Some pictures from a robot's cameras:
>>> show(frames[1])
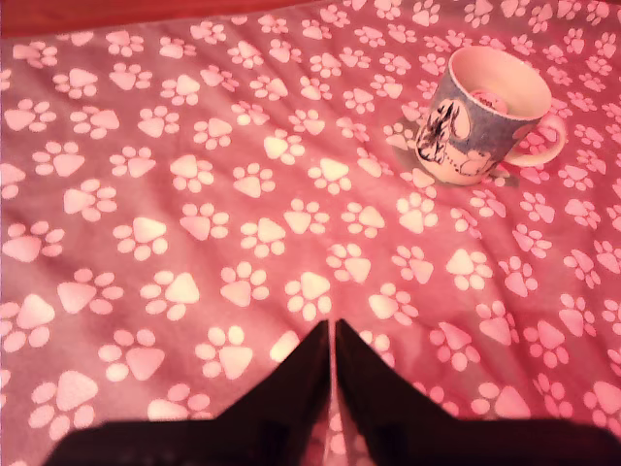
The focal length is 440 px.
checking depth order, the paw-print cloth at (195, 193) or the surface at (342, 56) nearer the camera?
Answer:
The paw-print cloth at (195, 193)
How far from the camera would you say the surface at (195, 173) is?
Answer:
Roughly 12.6 in
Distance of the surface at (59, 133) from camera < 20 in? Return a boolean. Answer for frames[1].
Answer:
True
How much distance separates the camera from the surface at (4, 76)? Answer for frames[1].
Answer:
Roughly 12.9 in
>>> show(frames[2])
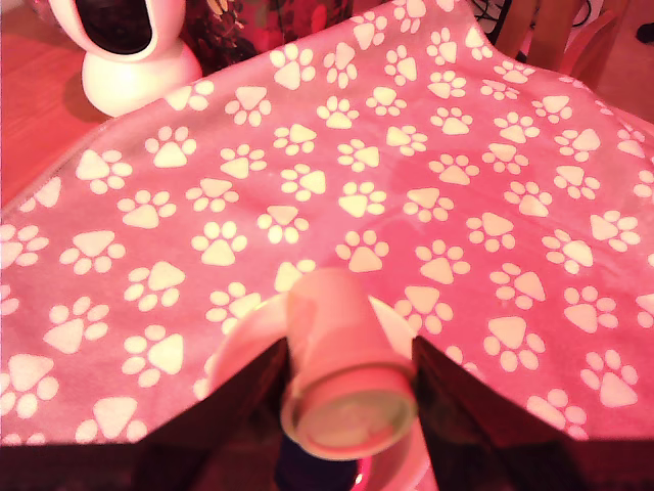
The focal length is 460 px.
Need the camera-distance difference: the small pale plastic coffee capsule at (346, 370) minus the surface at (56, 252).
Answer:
Roughly -6.9 in
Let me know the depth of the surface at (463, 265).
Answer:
Roughly 11.4 in
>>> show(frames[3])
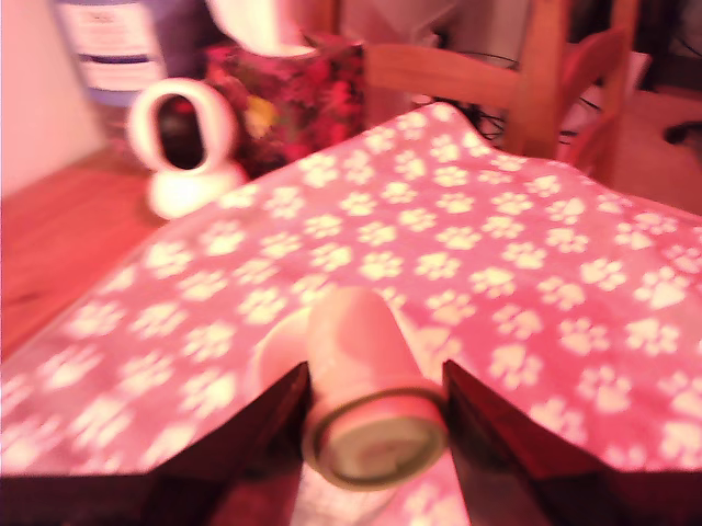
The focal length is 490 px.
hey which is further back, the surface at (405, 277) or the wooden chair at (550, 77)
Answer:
The wooden chair at (550, 77)
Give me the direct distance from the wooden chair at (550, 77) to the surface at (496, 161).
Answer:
Roughly 4.7 in
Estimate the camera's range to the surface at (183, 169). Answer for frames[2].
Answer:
Roughly 12.5 in
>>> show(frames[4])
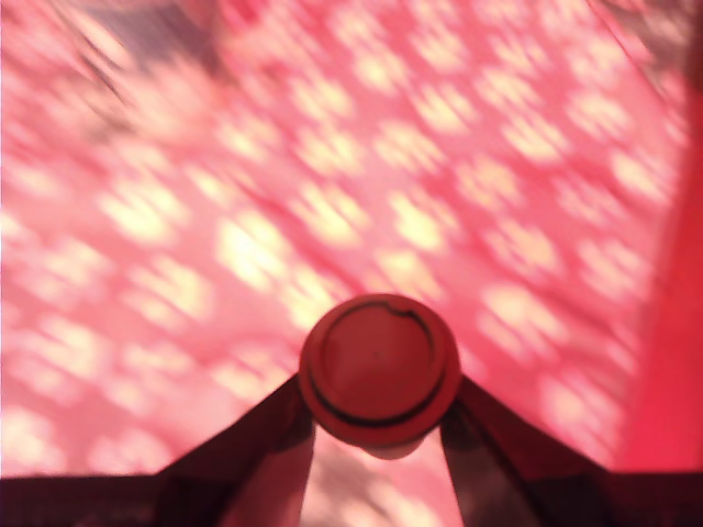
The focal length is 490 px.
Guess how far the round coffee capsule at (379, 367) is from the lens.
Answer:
Roughly 3.8 in
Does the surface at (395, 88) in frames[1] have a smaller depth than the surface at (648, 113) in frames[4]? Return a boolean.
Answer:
False
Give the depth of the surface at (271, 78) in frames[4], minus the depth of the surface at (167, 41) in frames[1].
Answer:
-3.2 in
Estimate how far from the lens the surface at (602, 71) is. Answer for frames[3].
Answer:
Roughly 27.8 in
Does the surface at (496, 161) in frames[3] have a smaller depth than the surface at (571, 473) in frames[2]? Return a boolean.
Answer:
False
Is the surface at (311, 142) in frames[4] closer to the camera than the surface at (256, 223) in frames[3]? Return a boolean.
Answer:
True
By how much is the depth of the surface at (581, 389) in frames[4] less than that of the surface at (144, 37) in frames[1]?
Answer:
7.1 in
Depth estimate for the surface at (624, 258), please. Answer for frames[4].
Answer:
Roughly 9.4 in
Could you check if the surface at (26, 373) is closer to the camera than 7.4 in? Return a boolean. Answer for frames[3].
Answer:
False
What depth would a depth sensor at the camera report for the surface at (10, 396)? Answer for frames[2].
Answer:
Roughly 8.9 in
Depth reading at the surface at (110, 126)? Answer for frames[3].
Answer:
Roughly 19.2 in
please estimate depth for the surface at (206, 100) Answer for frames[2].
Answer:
Roughly 12.3 in
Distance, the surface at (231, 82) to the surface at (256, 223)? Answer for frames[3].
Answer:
Roughly 4.9 in
